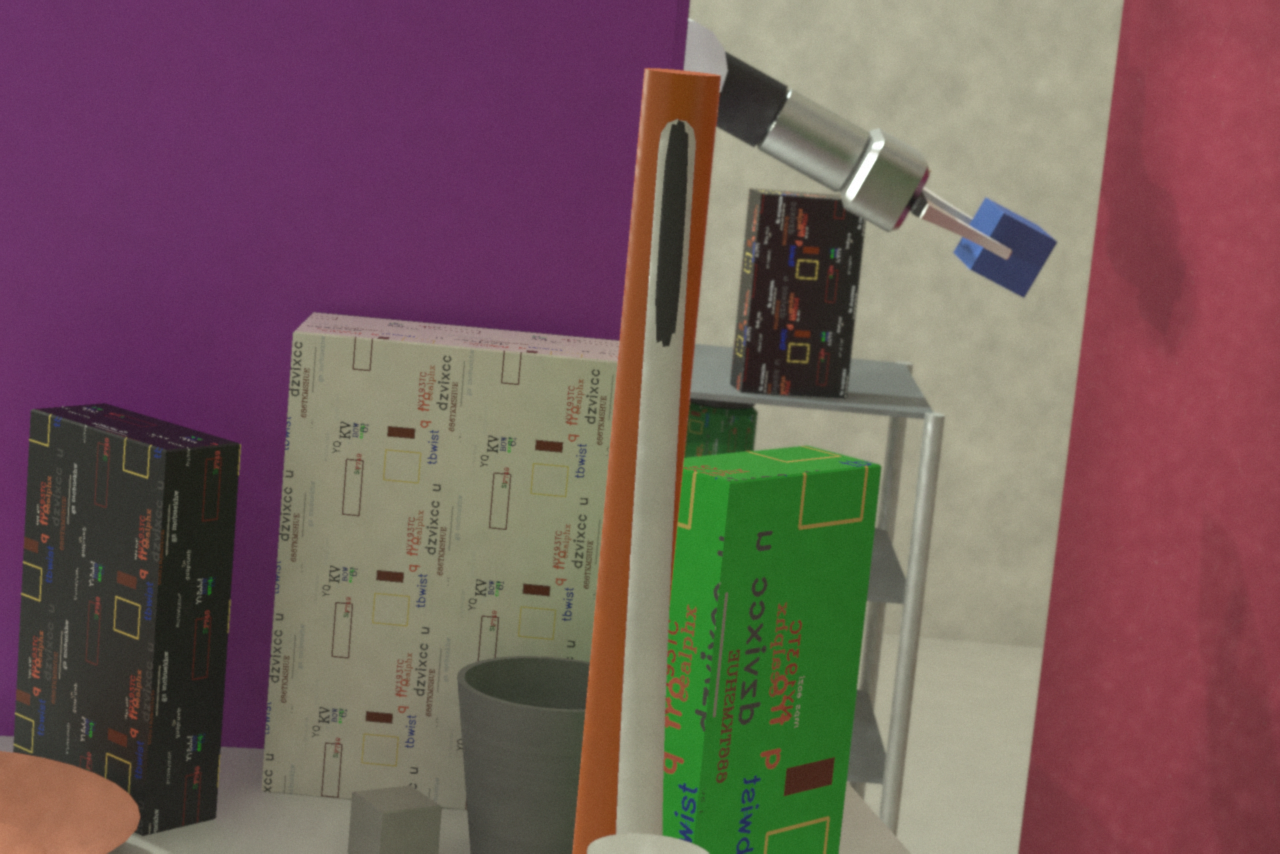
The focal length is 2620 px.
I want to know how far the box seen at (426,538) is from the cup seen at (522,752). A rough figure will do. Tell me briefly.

Looks like 120 mm.

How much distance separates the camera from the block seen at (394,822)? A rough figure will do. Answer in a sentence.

I'd estimate 1044 mm.

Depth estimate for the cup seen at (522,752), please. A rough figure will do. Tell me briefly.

Estimated at 1035 mm.

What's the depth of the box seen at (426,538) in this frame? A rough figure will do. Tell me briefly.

1112 mm, roughly.

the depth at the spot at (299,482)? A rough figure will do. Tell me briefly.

Maybe 1108 mm.

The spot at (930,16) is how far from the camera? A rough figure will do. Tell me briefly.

Roughly 4503 mm from the viewpoint.

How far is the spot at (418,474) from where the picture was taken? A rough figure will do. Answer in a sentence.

It's about 1107 mm away.

